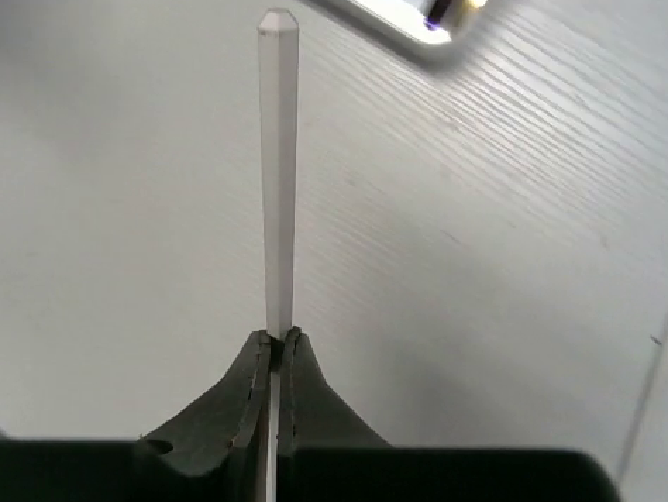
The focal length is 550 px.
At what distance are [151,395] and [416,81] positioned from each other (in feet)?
0.799

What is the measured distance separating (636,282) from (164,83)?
268 mm

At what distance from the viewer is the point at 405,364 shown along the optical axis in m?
0.297

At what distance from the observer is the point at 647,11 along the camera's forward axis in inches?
9.96

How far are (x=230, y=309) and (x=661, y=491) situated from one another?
242 mm

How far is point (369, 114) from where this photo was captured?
288mm

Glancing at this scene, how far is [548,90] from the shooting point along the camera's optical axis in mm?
266

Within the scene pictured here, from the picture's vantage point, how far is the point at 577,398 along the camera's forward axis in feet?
0.905

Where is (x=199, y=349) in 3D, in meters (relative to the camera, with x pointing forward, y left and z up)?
(0.329, 0.082, -0.060)

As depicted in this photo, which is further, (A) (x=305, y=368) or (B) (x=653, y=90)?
(B) (x=653, y=90)

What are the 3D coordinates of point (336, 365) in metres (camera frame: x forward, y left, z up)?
(0.307, -0.001, -0.064)

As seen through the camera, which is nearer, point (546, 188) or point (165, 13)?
point (546, 188)

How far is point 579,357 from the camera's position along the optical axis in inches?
10.78

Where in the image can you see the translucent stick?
(278, 176)

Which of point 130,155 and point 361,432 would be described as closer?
point 361,432

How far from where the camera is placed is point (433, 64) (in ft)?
0.909

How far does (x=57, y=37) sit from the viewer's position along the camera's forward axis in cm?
33.1

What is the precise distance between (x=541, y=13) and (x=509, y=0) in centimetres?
1.6
